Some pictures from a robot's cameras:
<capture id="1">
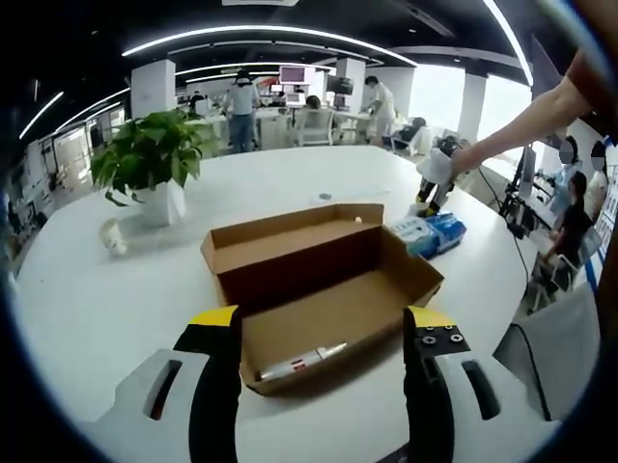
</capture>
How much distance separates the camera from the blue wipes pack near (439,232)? approx. 0.41 metres
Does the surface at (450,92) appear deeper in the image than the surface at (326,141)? yep
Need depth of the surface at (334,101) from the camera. approx. 3.48 metres
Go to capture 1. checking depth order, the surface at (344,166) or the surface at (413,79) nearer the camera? the surface at (344,166)
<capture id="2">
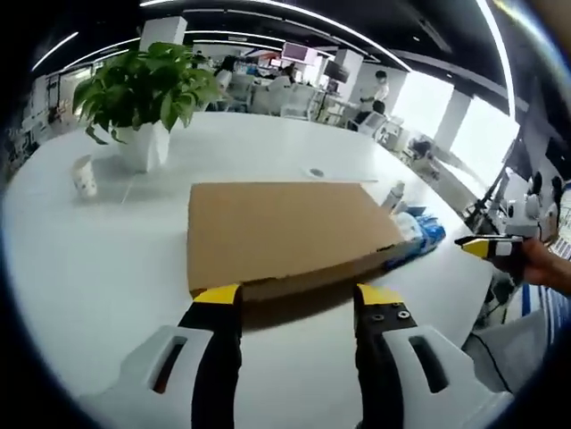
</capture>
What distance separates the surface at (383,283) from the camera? approx. 0.30 metres
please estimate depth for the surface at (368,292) approx. 0.10 metres
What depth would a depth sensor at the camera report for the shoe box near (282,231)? approx. 0.22 metres
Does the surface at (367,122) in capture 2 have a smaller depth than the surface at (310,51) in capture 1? yep
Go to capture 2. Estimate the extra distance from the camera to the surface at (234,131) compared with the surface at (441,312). approx. 0.39 metres
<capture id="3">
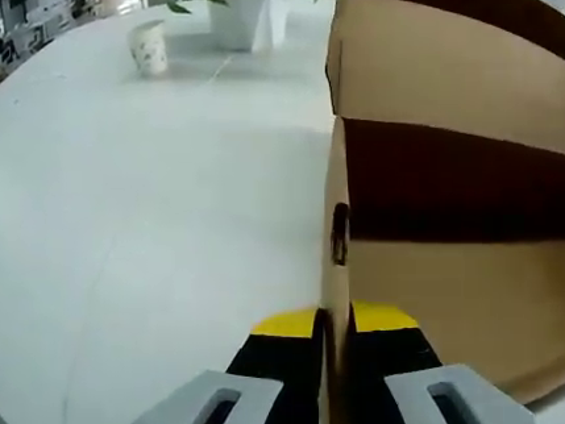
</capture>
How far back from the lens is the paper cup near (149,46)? approx. 0.34 metres
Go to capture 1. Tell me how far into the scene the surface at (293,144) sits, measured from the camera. approx. 2.79 metres
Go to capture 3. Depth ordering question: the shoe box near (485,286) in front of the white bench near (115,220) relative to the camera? yep
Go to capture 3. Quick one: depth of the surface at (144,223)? approx. 0.22 metres
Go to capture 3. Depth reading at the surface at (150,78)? approx. 0.38 metres
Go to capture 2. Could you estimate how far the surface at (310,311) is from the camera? approx. 0.23 metres
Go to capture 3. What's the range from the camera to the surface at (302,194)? approx. 0.23 metres
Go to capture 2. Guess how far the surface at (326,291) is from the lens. approx. 0.26 metres
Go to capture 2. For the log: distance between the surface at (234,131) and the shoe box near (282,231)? approx. 0.57 metres
